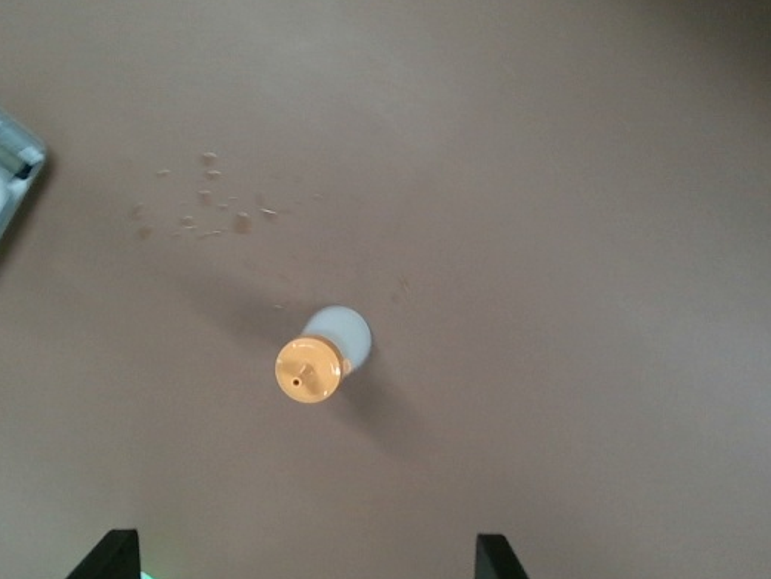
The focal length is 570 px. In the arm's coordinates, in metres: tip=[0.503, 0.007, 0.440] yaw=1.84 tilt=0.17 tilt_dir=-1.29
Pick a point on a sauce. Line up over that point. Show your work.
Sauce: at (314, 366)
Going straight down, the gripper lands at: (406, 344)
Offset right in the image ≈ -0.061 m
Offset up in the image ≈ 0.004 m
Image right, in the arm's axes = (cos(yaw), sin(yaw)) = (cos(1.84), sin(1.84)) = (-0.266, 0.964)
Image up, in the arm's axes = (-sin(yaw), cos(yaw)) = (-0.964, -0.266)
Move = offset right × image right + offset up × image up = -0.061 × (-0.266, 0.964) + 0.004 × (-0.964, -0.266) = (0.012, -0.060) m
New position = tip + move = (0.503, 0.007) + (0.012, -0.060) = (0.515, -0.053) m
Distance to move = √(0.012² + (-0.060)²) = 0.061 m
Lined up before the move (within 0.02 m)? 0.061 ≥ 0.02, so no
